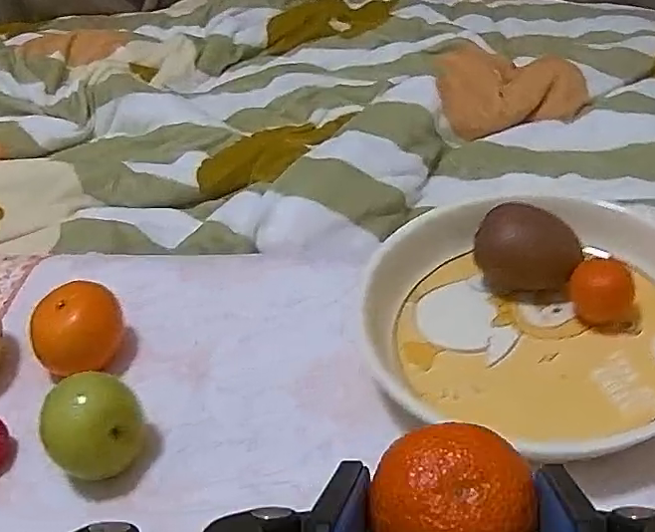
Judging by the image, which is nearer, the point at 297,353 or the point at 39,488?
the point at 39,488

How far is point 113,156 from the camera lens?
998mm

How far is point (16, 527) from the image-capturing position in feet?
1.12

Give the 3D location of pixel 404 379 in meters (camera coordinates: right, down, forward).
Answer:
(0.039, 0.057, 0.375)

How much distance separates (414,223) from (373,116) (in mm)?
489

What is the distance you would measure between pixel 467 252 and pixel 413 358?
0.292ft

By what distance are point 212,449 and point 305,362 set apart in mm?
73

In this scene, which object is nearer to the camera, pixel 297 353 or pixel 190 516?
pixel 190 516

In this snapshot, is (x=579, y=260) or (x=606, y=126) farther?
(x=606, y=126)

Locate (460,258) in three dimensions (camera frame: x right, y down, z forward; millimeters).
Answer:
(80, -5, 445)

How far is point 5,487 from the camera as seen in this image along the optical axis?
1.192 ft

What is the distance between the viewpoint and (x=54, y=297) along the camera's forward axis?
412 mm

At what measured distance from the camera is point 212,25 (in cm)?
129.6

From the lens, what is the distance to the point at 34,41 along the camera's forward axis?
118.5 cm

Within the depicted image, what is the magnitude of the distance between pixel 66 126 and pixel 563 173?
727 mm

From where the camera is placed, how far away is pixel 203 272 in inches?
18.95

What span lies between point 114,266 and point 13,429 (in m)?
0.14

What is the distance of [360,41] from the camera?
3.887 feet

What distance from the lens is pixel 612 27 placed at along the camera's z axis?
1156 mm

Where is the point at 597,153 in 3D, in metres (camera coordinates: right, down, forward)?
(0.328, -0.141, 0.865)

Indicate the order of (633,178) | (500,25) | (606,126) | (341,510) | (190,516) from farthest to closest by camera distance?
1. (500,25)
2. (606,126)
3. (633,178)
4. (190,516)
5. (341,510)

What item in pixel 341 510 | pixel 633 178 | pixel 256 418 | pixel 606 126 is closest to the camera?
pixel 341 510

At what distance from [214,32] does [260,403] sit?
3.228 feet
